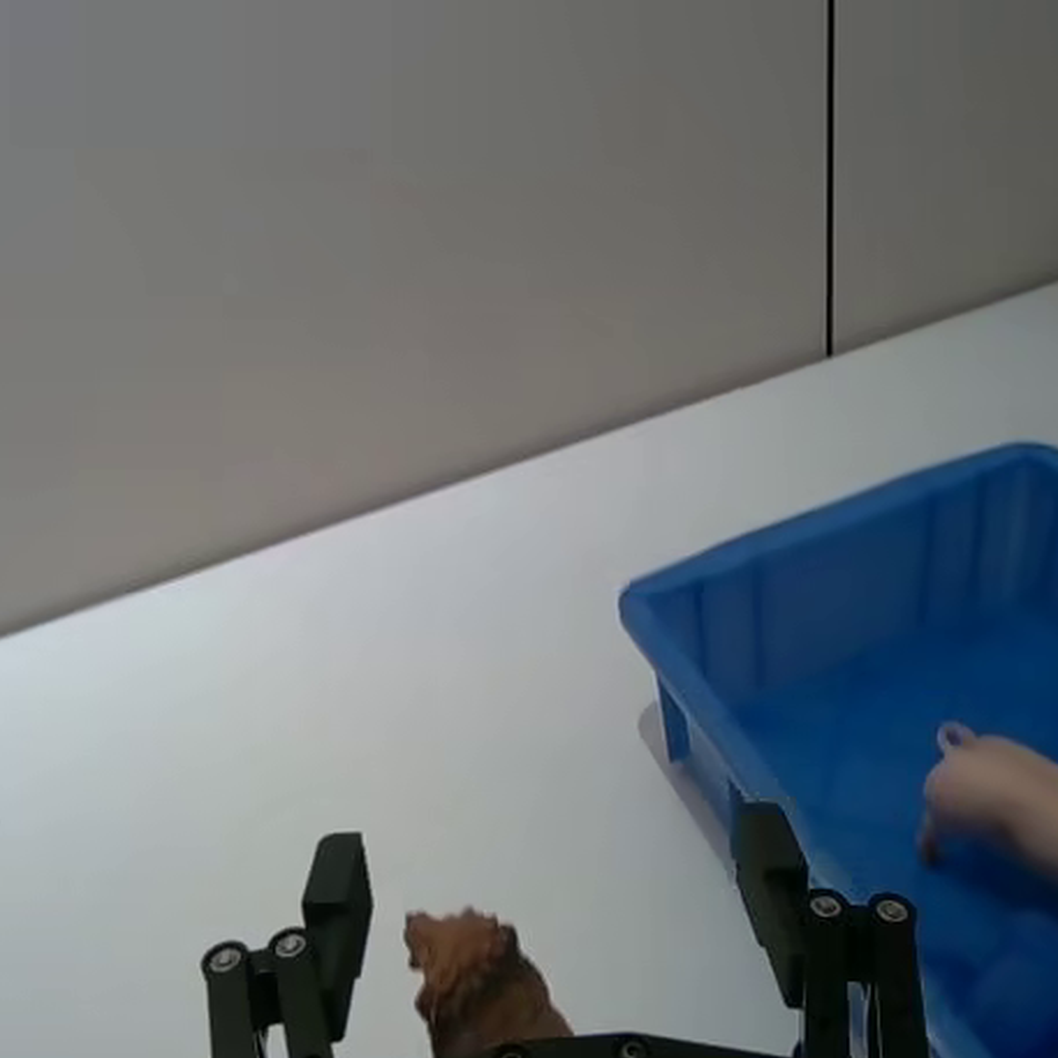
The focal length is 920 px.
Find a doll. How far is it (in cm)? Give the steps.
Pixel: (485, 985)
Opposite edges: (419, 990), (534, 964)
Size in the image = √((534 - 419)² + (990 - 964)²) = 118 px
Real size ≈ 2.9 cm
Distance = focal length · real size / size in the image = 920 · 2.9 / 118 = 22.6 cm
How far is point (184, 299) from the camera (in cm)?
43.7
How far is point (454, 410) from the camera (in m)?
0.51
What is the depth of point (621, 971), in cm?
28.2
